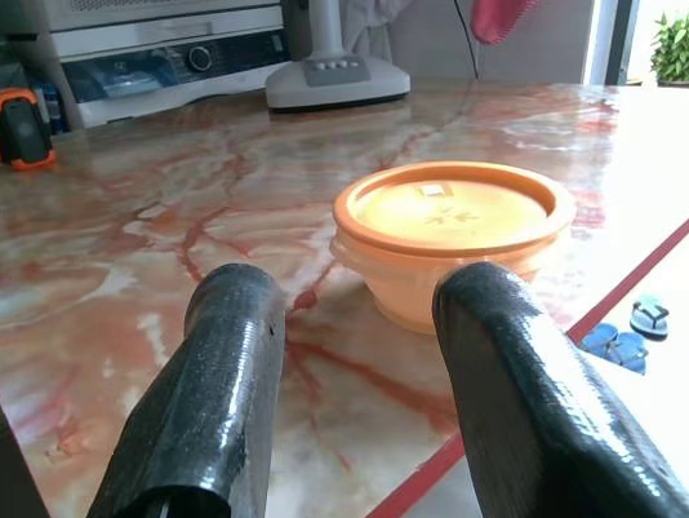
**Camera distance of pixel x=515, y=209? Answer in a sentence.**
Along the camera's viewing axis, pixel x=515, y=209 is 0.282 meters out.

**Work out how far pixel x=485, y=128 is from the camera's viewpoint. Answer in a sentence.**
Looking through the camera, pixel x=485, y=128 is about 0.624 meters away.

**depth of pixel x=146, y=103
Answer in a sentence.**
Seen from the camera, pixel x=146, y=103 lies at a depth of 1.030 meters.

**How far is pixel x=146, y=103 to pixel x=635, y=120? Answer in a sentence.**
The distance of pixel x=146, y=103 from pixel x=635, y=120 is about 0.854 meters.

